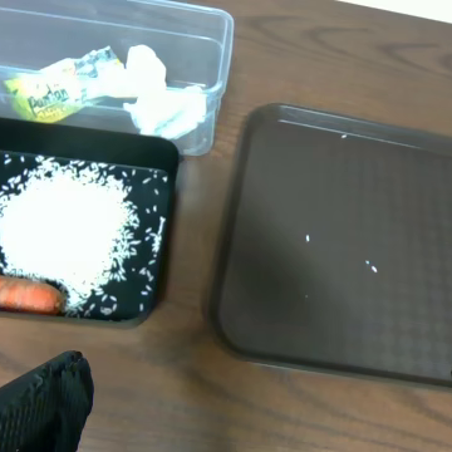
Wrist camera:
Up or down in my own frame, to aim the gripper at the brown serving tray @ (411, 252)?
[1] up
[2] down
2
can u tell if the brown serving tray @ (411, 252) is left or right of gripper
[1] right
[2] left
1
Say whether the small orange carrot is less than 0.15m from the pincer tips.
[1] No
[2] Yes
1
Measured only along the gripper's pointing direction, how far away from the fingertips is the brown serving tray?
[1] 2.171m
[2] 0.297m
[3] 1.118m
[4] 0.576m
2
